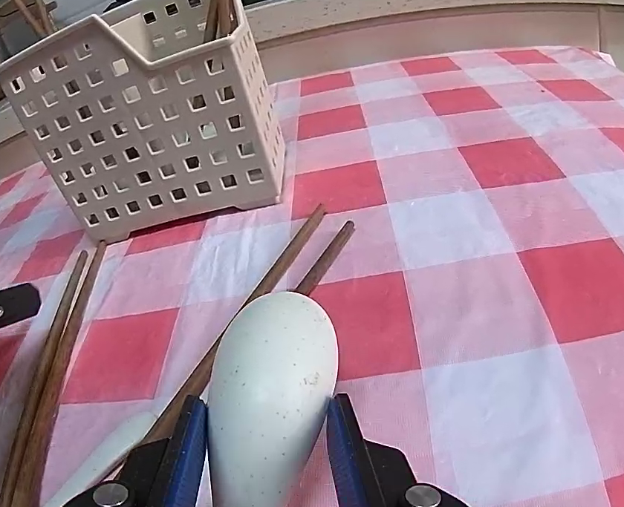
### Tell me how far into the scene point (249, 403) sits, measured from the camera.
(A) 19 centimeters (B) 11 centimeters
B

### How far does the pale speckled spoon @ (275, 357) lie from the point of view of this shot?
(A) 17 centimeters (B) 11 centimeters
B

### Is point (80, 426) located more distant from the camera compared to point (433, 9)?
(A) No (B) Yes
A

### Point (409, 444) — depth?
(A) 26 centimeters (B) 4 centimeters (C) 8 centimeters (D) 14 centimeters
D

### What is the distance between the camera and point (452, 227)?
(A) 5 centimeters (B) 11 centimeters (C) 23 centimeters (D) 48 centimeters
C

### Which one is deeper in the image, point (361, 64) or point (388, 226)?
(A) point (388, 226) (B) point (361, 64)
B

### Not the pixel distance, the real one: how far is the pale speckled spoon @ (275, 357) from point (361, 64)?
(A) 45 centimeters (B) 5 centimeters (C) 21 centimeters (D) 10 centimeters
A

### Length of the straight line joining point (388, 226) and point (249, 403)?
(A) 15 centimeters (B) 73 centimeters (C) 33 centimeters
A

